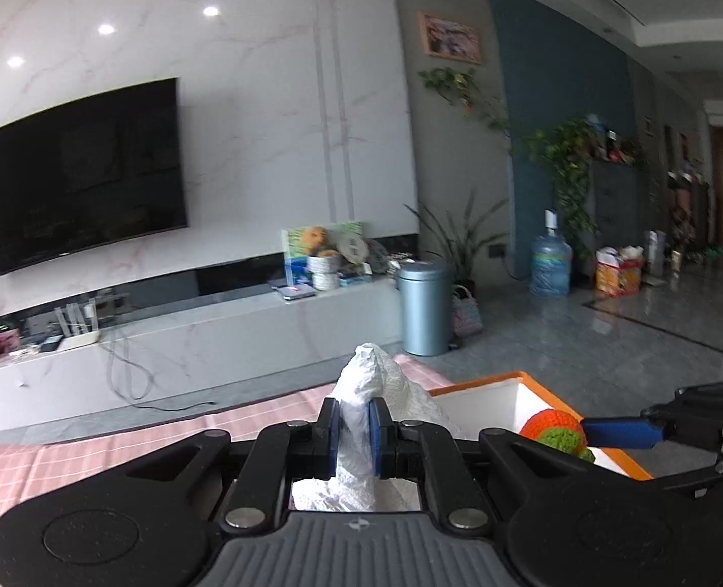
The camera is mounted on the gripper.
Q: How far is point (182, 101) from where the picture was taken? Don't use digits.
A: one hundred forty-four centimetres
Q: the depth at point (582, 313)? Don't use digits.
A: one hundred ninety-nine centimetres
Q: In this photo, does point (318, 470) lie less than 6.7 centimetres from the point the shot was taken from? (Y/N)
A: N
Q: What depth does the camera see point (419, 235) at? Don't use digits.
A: two hundred eight centimetres
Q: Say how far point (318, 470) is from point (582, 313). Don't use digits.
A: two hundred thirty-one centimetres
